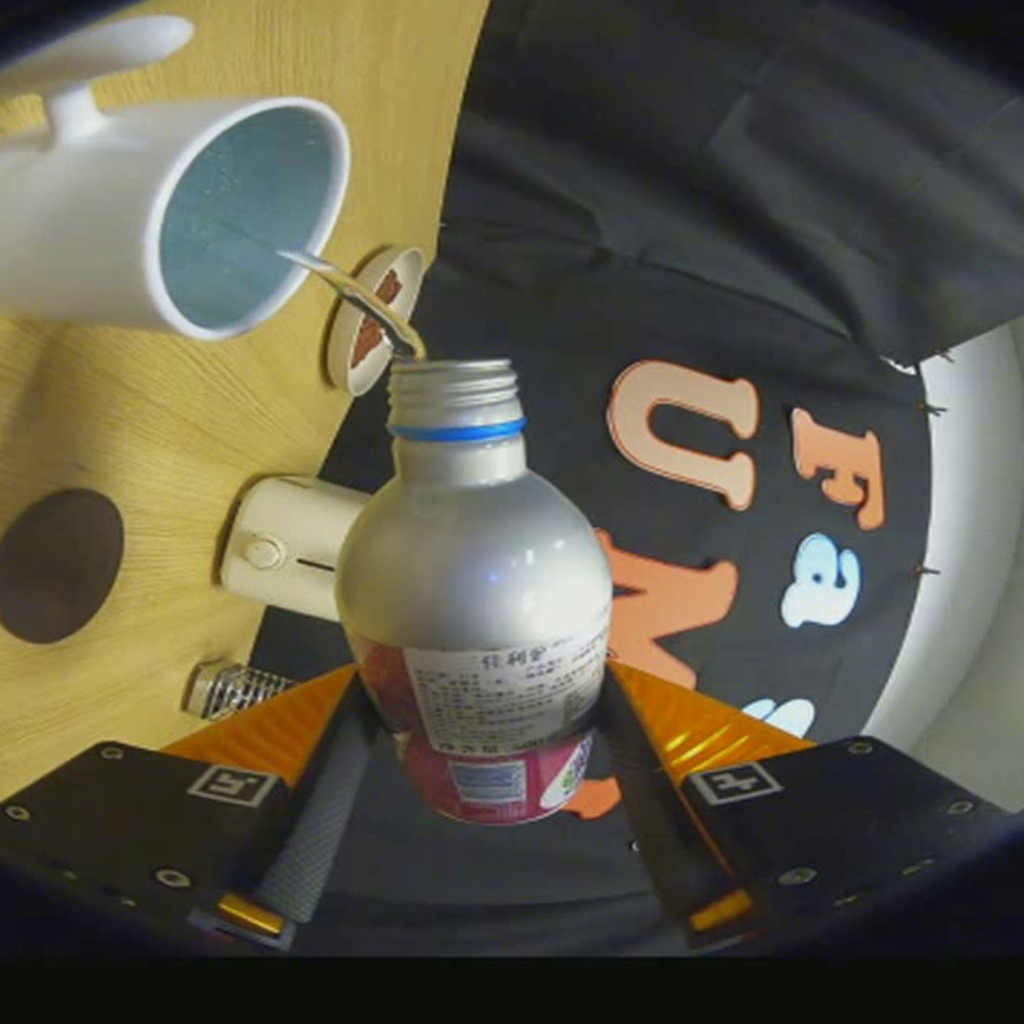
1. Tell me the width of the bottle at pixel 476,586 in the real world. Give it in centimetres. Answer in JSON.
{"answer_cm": 5.8}
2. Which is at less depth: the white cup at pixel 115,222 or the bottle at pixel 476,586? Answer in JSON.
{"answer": "white cup"}
